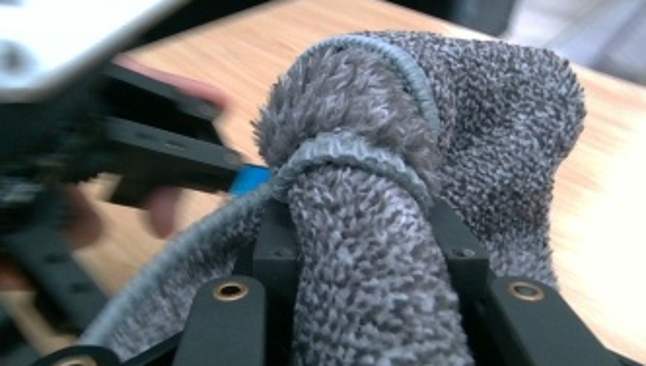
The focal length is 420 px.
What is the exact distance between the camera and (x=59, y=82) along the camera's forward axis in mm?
73

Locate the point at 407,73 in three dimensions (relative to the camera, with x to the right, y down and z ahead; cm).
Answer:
(1.8, -2.3, 9.0)

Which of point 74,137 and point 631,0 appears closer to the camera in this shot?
point 74,137

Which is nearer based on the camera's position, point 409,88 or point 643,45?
point 409,88

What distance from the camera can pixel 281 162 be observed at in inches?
3.47

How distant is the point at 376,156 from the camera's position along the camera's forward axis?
0.249 ft

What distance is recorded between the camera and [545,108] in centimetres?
10.5

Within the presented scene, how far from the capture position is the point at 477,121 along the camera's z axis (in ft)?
0.34

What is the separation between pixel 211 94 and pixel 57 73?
0.332 feet

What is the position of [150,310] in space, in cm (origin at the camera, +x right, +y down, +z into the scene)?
(-3.5, 2.6, 8.5)

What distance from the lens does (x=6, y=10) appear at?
0.07m

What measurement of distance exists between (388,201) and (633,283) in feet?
0.85

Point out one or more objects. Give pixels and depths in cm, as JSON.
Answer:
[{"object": "grey cloth", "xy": [374, 287], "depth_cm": 6.3}]

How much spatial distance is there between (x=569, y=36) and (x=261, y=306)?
2.43m

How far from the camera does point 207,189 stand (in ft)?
0.55

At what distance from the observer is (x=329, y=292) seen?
66mm

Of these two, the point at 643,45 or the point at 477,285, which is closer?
the point at 477,285

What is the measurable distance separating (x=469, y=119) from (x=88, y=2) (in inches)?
3.32
